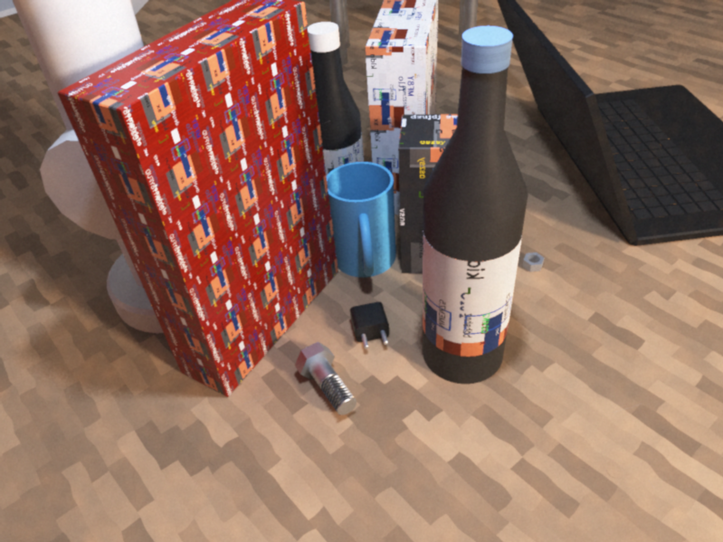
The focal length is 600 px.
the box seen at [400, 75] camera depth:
60.4 cm
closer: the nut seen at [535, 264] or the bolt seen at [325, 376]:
The bolt
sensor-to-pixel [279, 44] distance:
45.3 cm
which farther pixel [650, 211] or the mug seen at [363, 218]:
Pixel [650, 211]
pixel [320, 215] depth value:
58.7 cm
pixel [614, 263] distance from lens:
64.1 cm
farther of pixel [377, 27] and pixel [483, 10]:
Pixel [483, 10]
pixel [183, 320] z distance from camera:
49.2 cm
